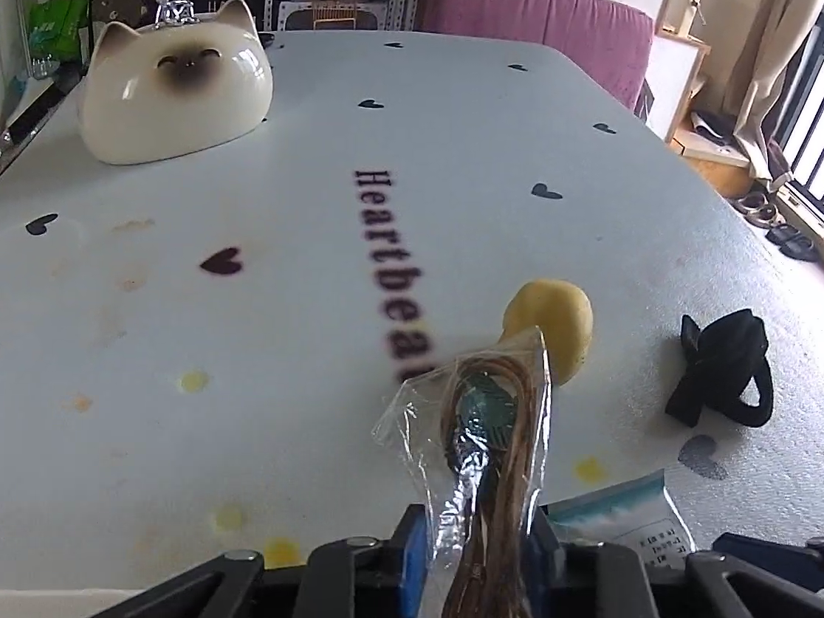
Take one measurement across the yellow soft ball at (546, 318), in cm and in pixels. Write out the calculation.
Physical size ≈ 4.3 cm
Endpoints: (517, 293), (586, 352)
Size in pixels = sqrt((586 - 517)^2 + (352 - 293)^2) = 91 px
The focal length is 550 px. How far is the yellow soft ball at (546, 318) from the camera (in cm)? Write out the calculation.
Depth = focal length * physical size / size in pixels = 550 * 4.3 / 91 = 26.0 cm
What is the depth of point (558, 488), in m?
0.24
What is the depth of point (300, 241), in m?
0.32
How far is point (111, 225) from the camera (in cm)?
30.7
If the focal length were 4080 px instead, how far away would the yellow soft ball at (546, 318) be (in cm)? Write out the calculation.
Depth = focal length * physical size / size in pixels = 4080 * 4.3 / 91 = 192.8 cm
